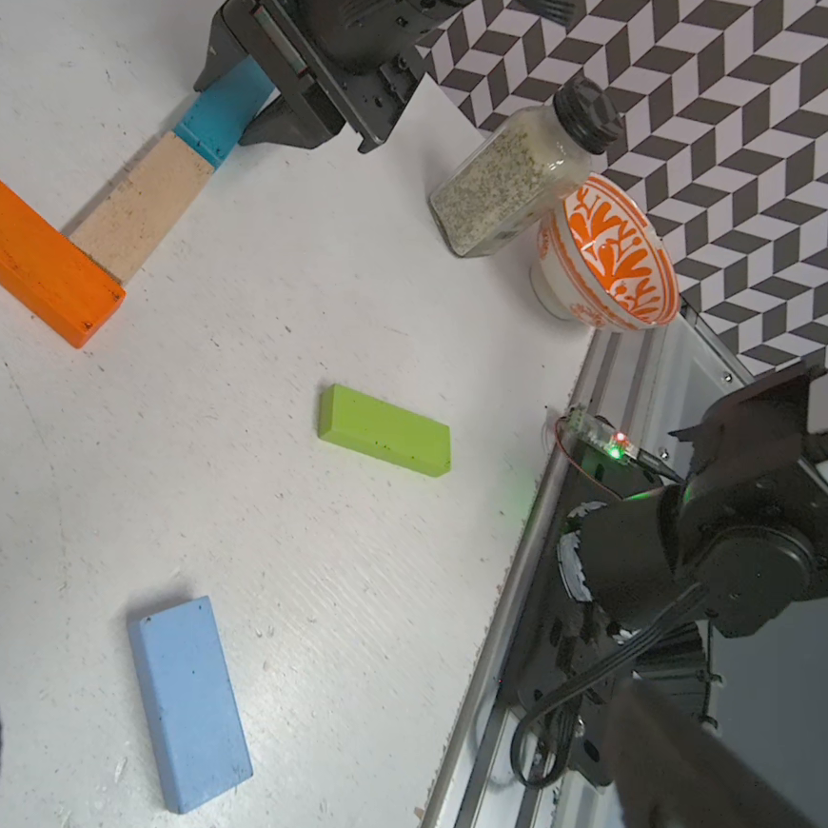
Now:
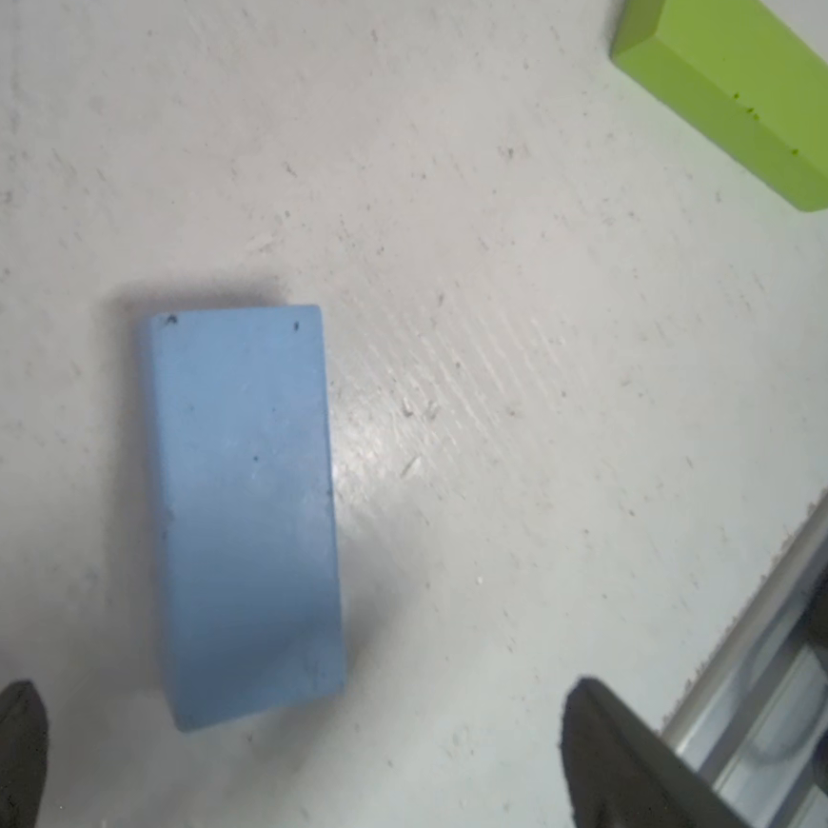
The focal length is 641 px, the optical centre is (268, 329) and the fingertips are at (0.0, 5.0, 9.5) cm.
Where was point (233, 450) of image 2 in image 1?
[183, 671]
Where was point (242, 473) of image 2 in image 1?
[189, 681]
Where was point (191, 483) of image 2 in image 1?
[167, 691]
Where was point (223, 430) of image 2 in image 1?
[177, 663]
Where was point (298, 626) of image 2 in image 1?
[226, 751]
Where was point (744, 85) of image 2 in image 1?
[379, 436]
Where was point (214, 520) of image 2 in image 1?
[180, 706]
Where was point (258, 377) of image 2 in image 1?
[188, 635]
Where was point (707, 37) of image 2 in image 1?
[356, 422]
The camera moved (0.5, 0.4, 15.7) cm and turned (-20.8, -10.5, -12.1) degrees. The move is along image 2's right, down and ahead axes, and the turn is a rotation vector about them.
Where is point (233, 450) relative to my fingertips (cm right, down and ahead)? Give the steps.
Match in image 1: (183, 671)
Lens distortion: small, but non-square pixels can throw off triangulation
Depth by eye ≈ 9.7 cm
Right of the camera = (x − centre x) × depth / focal length = (233 − 268) × 9.7 / 641 = -0.5 cm
Down from the camera = (y − centre y) × depth / focal length = (450 − 329) × 9.7 / 641 = 1.8 cm
From the fingertips = (right, down, depth) − fingertips = (-0.5, 1.8, 9.7) − (0.0, 5.0, 9.5) = (-0.5, -3.2, 0.2) cm
Between the fingers? no
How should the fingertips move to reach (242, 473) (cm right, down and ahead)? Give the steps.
Match in image 1: (189, 681)
Lens distortion: small, but non-square pixels can throw off triangulation
Depth by eye ≈ 9.7 cm
Right of the camera = (x − centre x) × depth / focal length = (242 − 268) × 9.7 / 641 = -0.4 cm
Down from the camera = (y − centre y) × depth / focal length = (473 − 329) × 9.7 / 641 = 2.2 cm
From the fingertips = (right, down, depth) − fingertips = (-0.4, 2.2, 9.7) − (0.0, 5.0, 9.5) = (-0.4, -2.8, 0.2) cm
Between the fingers? no
